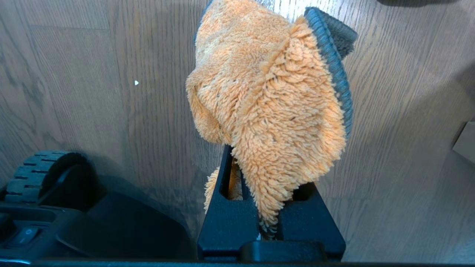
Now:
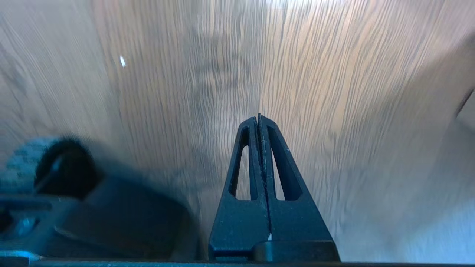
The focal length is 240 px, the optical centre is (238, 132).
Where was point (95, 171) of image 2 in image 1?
[98, 187]
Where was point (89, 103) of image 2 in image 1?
[101, 120]
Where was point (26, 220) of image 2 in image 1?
[29, 230]
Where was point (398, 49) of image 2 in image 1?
[393, 82]
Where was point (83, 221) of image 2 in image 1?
[84, 233]
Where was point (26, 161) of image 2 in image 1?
[34, 171]
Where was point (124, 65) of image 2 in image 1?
[137, 87]
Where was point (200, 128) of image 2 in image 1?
[204, 149]
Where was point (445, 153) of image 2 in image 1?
[444, 184]
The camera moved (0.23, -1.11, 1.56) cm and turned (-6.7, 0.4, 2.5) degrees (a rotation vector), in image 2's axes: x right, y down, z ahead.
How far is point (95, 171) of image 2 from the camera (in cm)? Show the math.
Match in image 1: (98, 187)
Lens distortion: small
Without the rotation = (98, 187) rotated by (6.7, -0.4, -2.5) degrees = (101, 164)
Parallax in y = 164 - 171 = -7 px, too small to triangulate
Estimated depth: about 50.0 cm
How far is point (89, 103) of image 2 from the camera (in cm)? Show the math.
Match in image 1: (101, 120)
Lens distortion: small
Without the rotation = (101, 120) rotated by (6.7, -0.4, -2.5) degrees = (96, 98)
Parallax in x = 96 - 89 = 7 px, too small to triangulate
Estimated depth: about 42.2 cm
